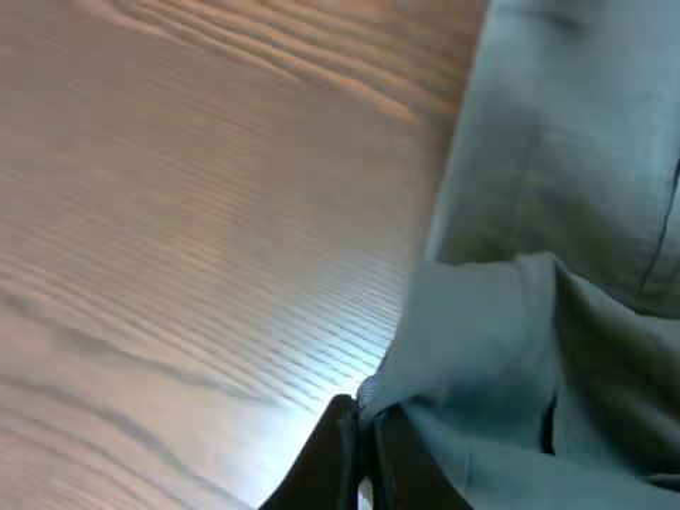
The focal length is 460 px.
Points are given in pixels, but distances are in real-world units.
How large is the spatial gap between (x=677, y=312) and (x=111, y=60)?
0.35m

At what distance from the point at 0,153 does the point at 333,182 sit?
8.74 inches

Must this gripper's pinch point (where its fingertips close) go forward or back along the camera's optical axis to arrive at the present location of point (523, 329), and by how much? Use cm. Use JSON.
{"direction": "forward", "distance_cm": 11.9}

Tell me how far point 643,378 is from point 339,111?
20.7cm

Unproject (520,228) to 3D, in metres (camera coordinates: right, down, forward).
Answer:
(0.092, -0.013, 0.228)

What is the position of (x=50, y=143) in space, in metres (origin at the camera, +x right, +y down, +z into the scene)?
(-0.183, -0.070, 0.300)

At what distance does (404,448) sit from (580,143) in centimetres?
20.5

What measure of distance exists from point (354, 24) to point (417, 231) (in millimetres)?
121

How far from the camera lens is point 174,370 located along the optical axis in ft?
0.94

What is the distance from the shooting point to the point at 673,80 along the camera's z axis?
211 mm

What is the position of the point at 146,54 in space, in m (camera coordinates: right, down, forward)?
(-0.117, -0.121, 0.284)

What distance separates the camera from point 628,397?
0.21 metres

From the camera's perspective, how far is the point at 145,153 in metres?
0.29

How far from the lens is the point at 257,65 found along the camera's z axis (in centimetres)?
26.9

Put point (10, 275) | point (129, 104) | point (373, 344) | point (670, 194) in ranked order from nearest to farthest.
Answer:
1. point (670, 194)
2. point (373, 344)
3. point (129, 104)
4. point (10, 275)

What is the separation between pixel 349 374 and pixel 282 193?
11.1 centimetres

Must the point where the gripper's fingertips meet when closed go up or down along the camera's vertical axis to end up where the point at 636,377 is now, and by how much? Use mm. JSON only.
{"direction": "down", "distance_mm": 24}

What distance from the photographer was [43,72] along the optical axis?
0.30 metres

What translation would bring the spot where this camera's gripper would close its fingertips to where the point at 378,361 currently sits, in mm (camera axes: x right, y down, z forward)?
(18, 27, 165)

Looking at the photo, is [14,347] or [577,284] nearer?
[577,284]

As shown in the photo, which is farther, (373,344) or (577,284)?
(373,344)

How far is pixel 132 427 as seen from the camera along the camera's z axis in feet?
0.96

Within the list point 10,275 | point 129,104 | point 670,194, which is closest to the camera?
point 670,194

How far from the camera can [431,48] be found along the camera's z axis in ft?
0.81

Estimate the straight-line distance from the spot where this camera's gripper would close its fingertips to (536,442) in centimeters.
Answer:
16.0

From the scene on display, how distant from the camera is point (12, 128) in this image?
12.03 inches

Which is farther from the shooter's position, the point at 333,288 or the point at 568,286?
the point at 333,288
